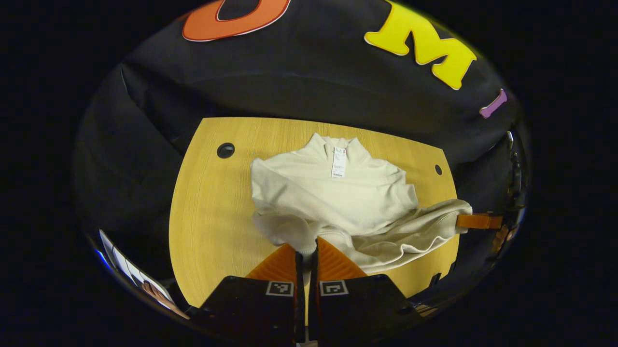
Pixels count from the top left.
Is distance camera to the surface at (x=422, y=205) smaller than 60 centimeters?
yep
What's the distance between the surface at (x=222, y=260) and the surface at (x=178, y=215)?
approximately 14.7 centimeters
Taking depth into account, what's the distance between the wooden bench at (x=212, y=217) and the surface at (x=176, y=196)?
approximately 11.4 centimeters
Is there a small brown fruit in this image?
nope
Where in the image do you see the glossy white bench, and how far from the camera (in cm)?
glossy white bench not found
